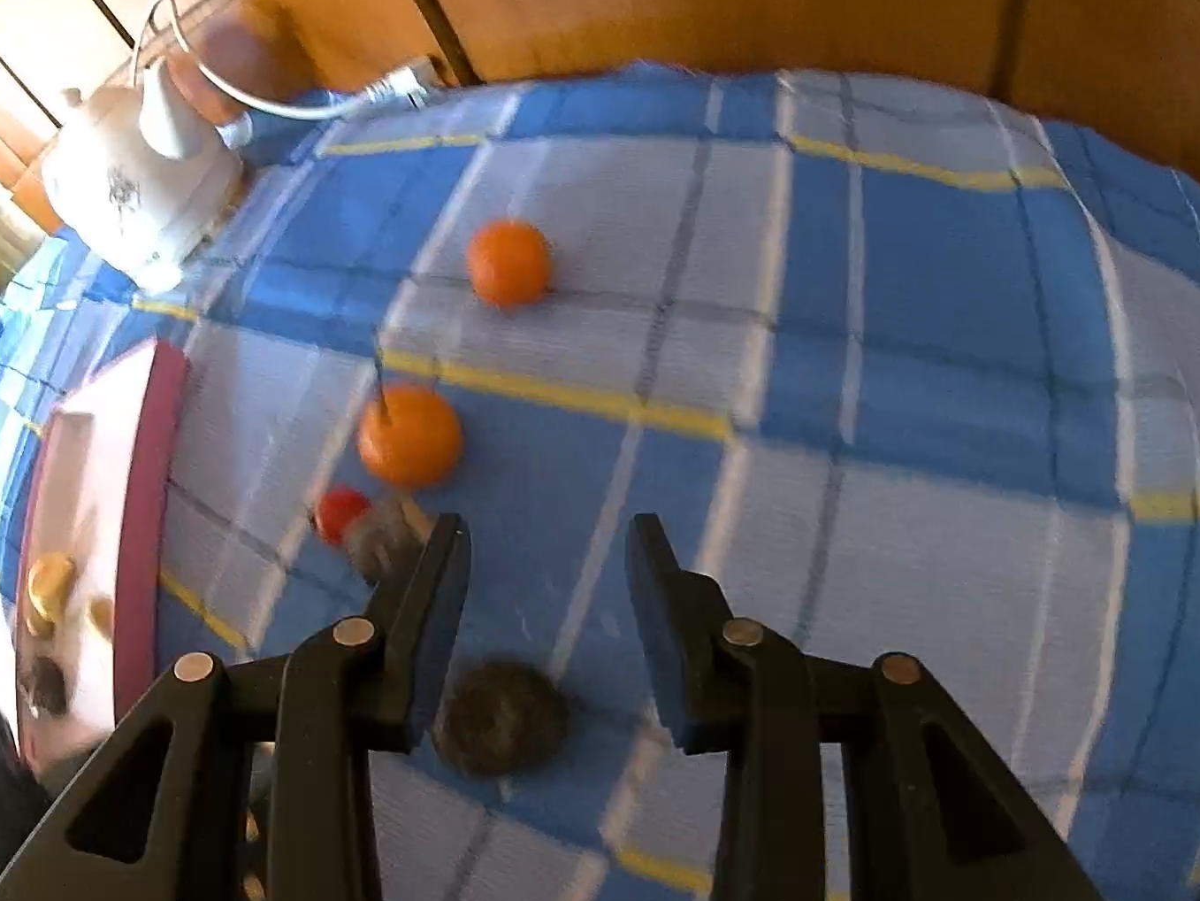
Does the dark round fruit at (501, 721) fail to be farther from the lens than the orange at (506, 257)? yes
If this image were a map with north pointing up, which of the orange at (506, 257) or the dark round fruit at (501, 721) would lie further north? the orange
